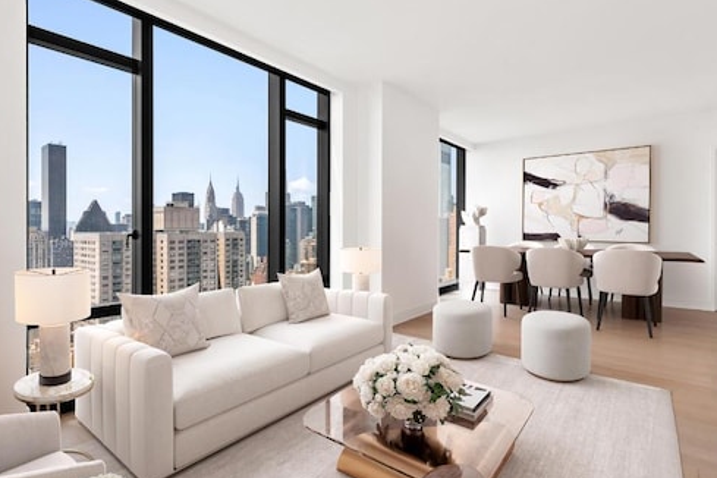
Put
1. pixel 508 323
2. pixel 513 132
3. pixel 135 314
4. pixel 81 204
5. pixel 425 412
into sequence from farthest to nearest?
pixel 513 132 → pixel 508 323 → pixel 81 204 → pixel 135 314 → pixel 425 412

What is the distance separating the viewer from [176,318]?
7.89 feet

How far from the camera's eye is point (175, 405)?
6.24 ft

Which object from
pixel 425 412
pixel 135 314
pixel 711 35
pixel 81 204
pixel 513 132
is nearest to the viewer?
pixel 425 412

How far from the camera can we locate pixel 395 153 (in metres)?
4.74

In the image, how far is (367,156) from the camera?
4.67m

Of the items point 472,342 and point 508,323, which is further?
point 508,323

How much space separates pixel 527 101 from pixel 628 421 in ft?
13.0

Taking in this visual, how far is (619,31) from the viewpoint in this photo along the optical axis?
130 inches

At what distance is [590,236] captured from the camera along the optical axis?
6205 millimetres

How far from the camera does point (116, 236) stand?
2.86m

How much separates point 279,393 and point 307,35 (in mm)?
2887

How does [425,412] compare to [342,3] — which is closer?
[425,412]

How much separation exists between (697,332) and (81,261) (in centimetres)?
585

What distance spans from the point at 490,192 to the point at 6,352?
674 cm

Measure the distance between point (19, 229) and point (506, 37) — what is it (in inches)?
148

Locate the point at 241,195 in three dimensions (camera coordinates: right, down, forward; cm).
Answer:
(-107, -40, 370)

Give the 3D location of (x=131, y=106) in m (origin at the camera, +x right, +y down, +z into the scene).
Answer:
(-1.66, -0.97, 2.94)

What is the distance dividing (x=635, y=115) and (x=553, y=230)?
197 cm

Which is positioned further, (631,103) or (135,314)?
(631,103)

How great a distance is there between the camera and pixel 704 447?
7.09 ft

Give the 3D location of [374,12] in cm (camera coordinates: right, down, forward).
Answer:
(12, -174, 309)

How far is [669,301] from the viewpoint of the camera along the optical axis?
572 cm
